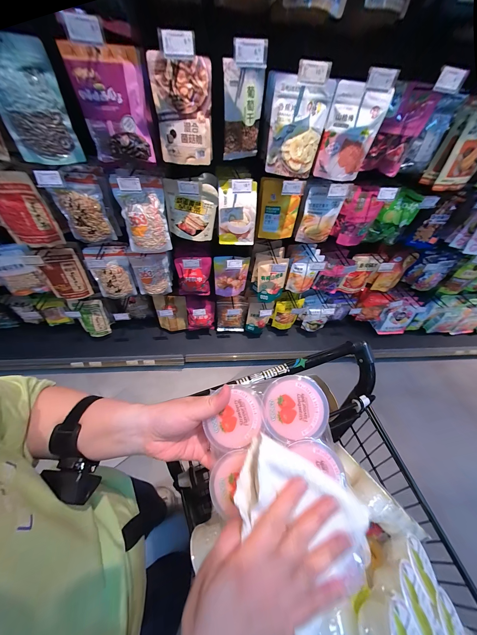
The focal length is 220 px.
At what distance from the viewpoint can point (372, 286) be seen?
1.478m

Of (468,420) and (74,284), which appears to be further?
(468,420)

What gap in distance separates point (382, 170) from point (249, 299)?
901mm

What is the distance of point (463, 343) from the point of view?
189.9cm

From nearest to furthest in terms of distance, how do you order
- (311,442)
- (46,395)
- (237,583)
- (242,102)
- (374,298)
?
(237,583) < (311,442) < (46,395) < (242,102) < (374,298)

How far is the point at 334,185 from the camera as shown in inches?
31.02

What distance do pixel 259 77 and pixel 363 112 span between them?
33.8cm

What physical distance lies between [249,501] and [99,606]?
213 millimetres

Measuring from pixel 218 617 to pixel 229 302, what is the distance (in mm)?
1250

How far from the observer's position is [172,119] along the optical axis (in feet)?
2.114

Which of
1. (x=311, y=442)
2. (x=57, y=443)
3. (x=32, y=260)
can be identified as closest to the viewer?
(x=311, y=442)

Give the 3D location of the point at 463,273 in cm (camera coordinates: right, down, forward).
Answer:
(145.3, -28.2, 141.6)

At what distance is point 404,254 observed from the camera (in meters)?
1.331

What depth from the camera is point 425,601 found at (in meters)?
0.302

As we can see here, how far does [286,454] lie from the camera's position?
0.217 m

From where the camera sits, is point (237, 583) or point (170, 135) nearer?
point (237, 583)

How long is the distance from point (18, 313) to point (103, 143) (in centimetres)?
131.9

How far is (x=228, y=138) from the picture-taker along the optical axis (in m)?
0.697

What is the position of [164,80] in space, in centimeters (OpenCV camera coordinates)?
(-20.8, -66.8, 61.7)

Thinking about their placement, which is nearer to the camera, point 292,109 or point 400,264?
point 292,109

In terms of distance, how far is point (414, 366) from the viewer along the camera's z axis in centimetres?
176.7

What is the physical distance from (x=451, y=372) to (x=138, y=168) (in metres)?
2.487

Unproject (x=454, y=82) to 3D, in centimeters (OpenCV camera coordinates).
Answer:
(60.2, -65.8, 61.1)
